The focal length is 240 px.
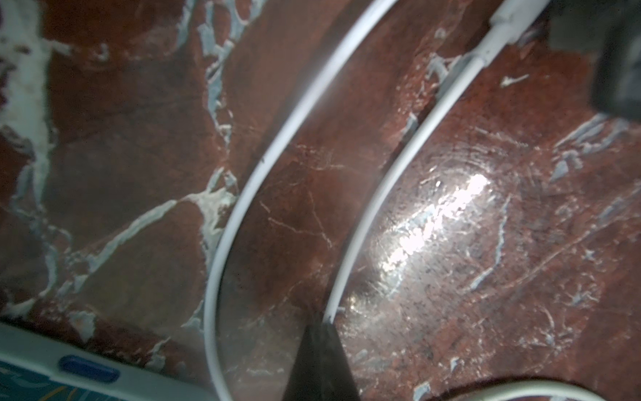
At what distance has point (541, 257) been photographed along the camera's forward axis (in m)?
0.10

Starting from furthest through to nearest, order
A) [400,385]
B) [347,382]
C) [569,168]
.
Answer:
[400,385] > [569,168] > [347,382]

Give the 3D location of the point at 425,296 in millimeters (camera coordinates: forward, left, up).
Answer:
(98, -42, -36)

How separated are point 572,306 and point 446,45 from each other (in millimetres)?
110

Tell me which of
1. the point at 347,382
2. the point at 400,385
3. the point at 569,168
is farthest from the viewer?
the point at 400,385

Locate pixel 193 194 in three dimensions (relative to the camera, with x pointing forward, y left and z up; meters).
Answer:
(0.086, 0.045, 0.002)

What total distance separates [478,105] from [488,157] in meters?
0.02

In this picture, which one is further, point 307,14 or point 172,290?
point 172,290

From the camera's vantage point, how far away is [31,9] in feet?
0.23

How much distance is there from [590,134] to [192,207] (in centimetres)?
14.2

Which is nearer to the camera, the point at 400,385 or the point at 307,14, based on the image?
the point at 307,14

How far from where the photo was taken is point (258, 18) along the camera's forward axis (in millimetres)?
74

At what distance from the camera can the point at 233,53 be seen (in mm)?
76

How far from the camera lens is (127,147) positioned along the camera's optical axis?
8.2 cm

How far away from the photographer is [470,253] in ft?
0.31

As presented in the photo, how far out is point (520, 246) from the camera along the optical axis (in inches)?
3.71

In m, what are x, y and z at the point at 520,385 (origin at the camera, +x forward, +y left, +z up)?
(0.108, -0.087, -0.075)

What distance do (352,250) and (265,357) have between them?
57 millimetres

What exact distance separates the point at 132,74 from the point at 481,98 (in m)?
0.11

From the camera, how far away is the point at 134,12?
7.2 cm

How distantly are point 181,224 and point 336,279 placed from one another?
2.39 inches

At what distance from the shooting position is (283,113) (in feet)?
0.26
